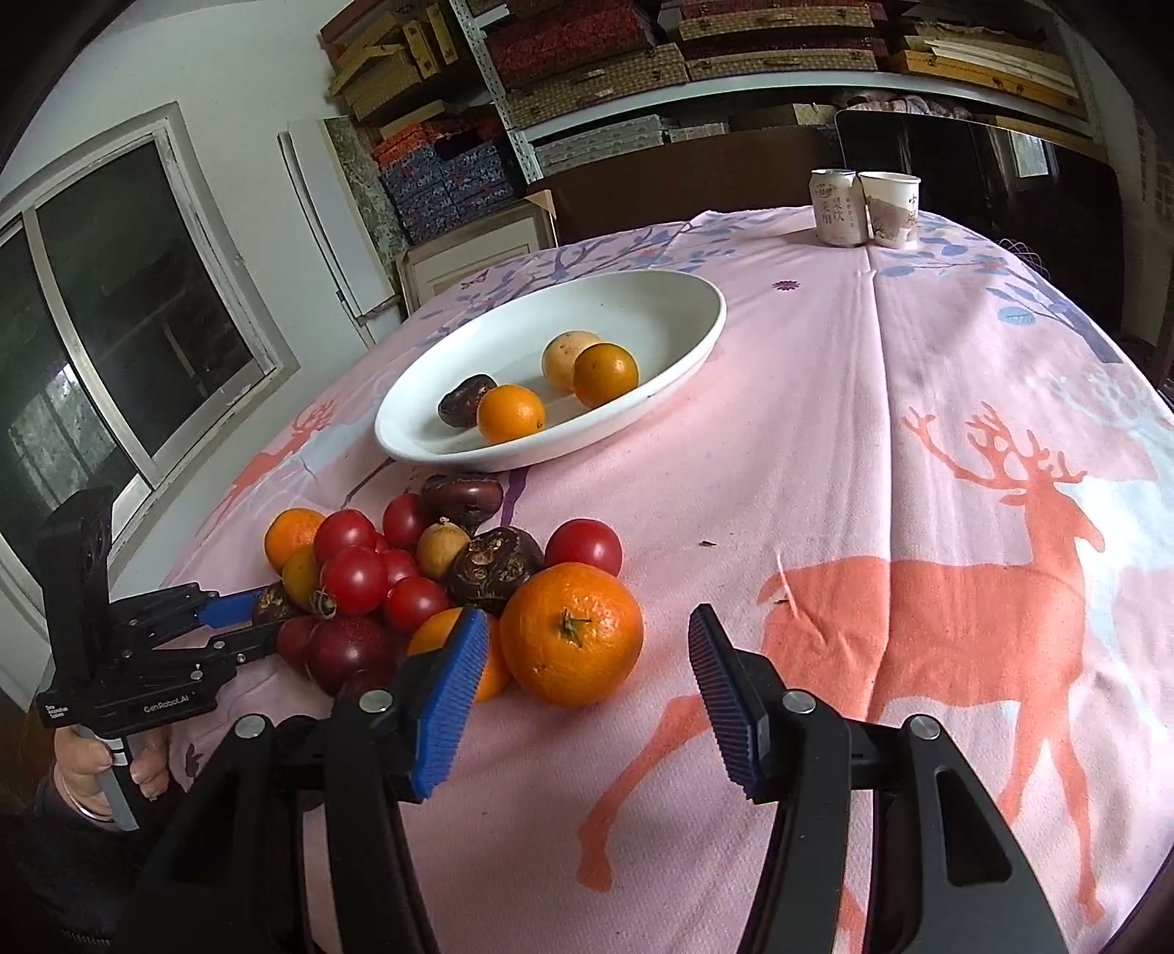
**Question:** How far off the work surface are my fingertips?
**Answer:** about 2.7 cm

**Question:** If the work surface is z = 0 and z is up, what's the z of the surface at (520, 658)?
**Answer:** about 2.7 cm

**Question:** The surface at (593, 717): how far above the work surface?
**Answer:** about 0.0 cm

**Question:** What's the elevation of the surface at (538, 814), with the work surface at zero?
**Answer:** about 0.0 cm

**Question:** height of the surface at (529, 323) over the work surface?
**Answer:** about 3.1 cm

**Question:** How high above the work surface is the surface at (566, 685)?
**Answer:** about 2.0 cm

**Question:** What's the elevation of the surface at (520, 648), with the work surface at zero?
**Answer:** about 2.9 cm

